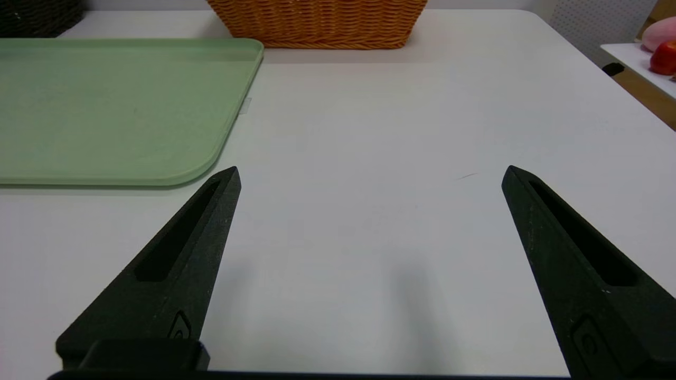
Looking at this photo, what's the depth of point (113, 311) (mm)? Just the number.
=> 70
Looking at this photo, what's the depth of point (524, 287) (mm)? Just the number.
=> 197
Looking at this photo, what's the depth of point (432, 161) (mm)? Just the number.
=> 282
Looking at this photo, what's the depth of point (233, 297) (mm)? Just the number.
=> 194
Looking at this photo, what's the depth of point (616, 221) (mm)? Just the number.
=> 233
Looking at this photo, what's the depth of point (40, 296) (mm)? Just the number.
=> 194
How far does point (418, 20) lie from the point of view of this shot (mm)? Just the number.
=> 529
